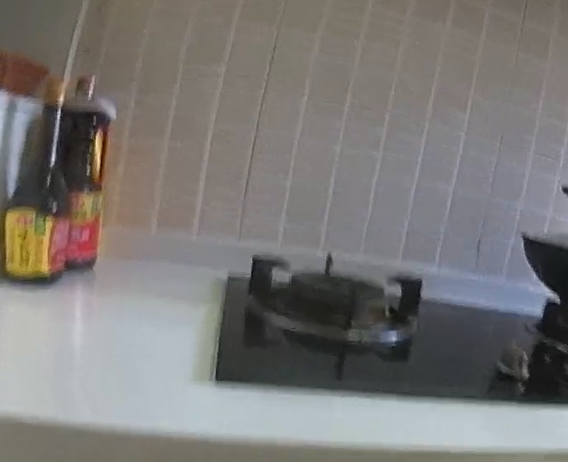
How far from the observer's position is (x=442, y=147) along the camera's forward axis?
0.928 metres

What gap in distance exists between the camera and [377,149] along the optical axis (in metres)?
0.920

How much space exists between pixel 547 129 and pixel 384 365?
70.1 centimetres

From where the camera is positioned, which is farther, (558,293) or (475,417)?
(558,293)

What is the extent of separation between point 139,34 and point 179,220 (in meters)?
0.353

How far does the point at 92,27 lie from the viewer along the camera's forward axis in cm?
85.3

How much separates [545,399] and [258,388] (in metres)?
0.292

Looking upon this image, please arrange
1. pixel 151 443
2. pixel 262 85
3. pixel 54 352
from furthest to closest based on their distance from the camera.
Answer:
1. pixel 262 85
2. pixel 54 352
3. pixel 151 443

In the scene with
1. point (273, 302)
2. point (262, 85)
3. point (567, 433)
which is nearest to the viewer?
point (567, 433)

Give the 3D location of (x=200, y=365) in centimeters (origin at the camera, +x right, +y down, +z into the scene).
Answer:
(-7.8, 11.7, 45.0)

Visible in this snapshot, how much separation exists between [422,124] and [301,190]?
25.3cm

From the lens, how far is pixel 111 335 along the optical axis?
1.639 feet

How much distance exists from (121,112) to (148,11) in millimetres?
190

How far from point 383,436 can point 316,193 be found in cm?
61.1

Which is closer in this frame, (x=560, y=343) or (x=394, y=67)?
(x=560, y=343)

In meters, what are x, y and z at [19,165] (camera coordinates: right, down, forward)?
(-0.400, -0.119, 0.703)

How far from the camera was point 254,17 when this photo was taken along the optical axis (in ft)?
2.872

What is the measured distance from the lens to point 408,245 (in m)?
0.946

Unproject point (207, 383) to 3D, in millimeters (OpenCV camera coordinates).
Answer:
(-67, 124, 416)

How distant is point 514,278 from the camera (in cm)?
97.0

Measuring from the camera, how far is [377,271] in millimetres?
931

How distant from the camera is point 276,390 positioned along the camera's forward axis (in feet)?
1.369

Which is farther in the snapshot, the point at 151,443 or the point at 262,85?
the point at 262,85
